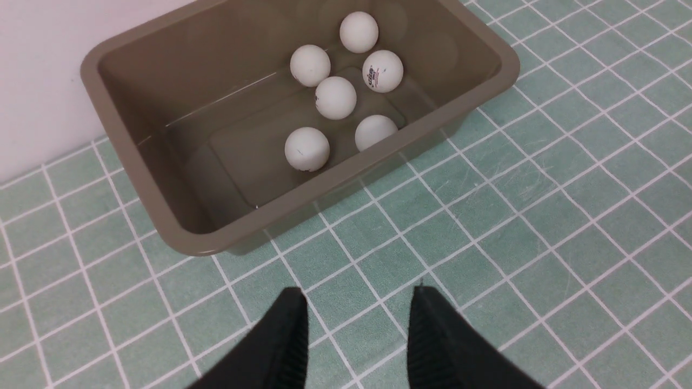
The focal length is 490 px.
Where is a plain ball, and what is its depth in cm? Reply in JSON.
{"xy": [306, 149], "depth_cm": 42.8}
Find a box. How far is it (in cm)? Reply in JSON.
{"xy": [200, 100], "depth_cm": 48.5}
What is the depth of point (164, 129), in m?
0.475
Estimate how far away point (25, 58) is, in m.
0.387
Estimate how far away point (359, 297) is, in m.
0.391
